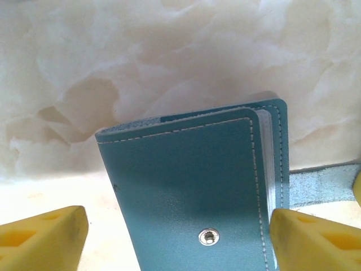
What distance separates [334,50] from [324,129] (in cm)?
3.7

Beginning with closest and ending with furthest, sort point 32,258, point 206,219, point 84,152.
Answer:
point 32,258 < point 206,219 < point 84,152

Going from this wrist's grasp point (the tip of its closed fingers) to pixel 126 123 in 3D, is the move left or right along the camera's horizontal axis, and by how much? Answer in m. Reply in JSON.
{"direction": "left", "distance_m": 0.025}

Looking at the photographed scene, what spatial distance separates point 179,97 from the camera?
0.338 ft

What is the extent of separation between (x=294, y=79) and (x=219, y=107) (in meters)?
0.036

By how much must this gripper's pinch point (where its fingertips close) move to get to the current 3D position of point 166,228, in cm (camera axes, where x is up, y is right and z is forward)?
(-0.5, -0.5, 0.0)

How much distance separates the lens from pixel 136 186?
0.088m

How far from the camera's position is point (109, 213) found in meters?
0.123

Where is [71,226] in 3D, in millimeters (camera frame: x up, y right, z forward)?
(-33, -39, 81)

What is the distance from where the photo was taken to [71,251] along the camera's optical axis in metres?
0.081

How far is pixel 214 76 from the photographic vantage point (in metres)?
0.100

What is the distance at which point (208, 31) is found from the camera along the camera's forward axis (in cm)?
9.4

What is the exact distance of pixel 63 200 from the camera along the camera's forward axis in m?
0.120

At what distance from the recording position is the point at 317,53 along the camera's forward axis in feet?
0.320

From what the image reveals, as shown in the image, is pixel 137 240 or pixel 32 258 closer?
pixel 32 258

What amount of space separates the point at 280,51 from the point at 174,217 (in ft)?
0.280

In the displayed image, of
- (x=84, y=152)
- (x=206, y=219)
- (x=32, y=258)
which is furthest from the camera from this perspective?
(x=84, y=152)

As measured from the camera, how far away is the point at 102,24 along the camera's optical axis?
0.093 meters

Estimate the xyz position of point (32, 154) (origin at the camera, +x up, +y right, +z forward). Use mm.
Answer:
(-9, -73, 111)

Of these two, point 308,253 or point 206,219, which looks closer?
point 308,253

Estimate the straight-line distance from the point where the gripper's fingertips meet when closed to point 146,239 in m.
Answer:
0.018

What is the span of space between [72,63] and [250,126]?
3.17 inches

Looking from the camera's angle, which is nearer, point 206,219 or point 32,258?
point 32,258

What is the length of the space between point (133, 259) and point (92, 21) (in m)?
0.130

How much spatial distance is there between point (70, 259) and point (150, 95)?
0.073 metres

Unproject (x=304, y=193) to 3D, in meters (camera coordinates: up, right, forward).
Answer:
(-0.030, 0.070, 0.120)

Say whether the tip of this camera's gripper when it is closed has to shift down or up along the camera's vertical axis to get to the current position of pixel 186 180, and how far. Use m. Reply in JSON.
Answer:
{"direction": "up", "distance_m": 0.018}
